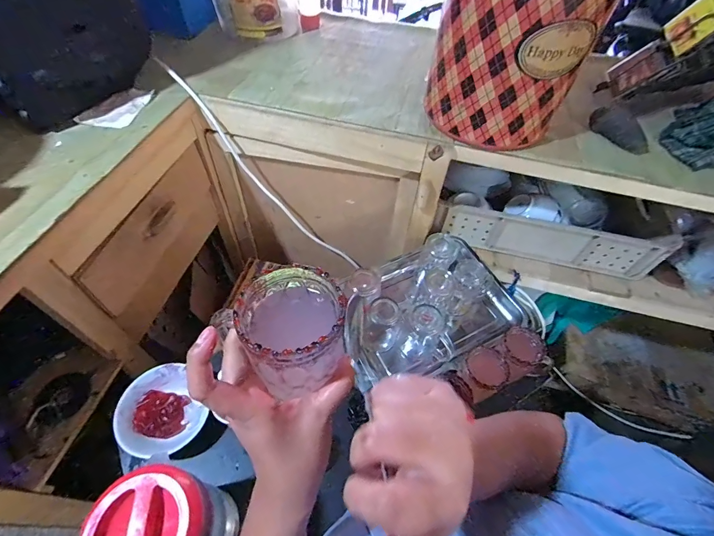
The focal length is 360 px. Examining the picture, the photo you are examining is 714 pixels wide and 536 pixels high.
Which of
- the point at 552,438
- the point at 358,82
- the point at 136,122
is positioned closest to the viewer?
the point at 552,438

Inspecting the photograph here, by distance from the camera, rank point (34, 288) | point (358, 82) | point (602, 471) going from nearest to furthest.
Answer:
point (602, 471) < point (34, 288) < point (358, 82)

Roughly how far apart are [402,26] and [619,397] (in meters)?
1.487

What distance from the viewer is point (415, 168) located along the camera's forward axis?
77.7 centimetres

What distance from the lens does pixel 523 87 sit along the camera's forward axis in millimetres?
604

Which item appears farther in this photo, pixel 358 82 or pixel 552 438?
pixel 358 82

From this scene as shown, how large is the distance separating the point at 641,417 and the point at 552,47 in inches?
53.48

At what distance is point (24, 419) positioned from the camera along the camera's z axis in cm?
66.0

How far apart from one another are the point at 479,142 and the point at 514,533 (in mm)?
637

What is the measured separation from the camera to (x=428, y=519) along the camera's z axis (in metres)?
0.159

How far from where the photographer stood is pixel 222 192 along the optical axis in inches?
38.10

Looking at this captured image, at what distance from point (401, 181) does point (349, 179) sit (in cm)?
14.0

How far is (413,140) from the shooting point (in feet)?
2.368

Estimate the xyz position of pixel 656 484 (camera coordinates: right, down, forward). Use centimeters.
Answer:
(23.8, 17.2, 28.3)

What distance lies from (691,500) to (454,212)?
719mm

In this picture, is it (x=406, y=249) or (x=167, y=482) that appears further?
(x=406, y=249)

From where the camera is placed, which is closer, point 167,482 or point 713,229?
point 167,482

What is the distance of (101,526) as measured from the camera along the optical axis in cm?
38.9

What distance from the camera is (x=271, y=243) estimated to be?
3.706 feet

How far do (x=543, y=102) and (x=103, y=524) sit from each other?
34.34 inches

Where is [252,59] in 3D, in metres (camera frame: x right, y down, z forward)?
(-0.268, -0.533, 0.908)

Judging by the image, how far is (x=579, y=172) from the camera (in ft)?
2.274

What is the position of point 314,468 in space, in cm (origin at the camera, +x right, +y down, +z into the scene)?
(-3.1, 14.3, 25.4)
